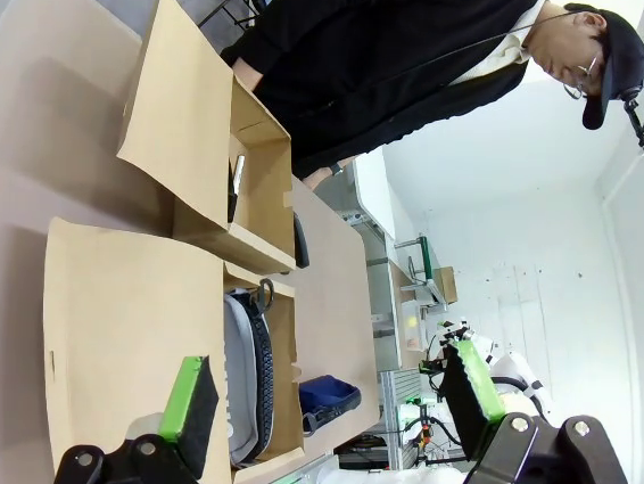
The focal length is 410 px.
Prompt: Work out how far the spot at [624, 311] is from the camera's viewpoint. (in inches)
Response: 101.5 in

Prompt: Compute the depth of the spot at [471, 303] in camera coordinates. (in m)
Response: 3.176 m

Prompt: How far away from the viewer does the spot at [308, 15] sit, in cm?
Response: 62.0 cm

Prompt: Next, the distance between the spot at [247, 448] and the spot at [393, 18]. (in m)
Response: 0.692 m

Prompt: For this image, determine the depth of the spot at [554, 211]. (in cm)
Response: 315.4 cm

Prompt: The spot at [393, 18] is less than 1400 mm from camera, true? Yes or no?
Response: Yes

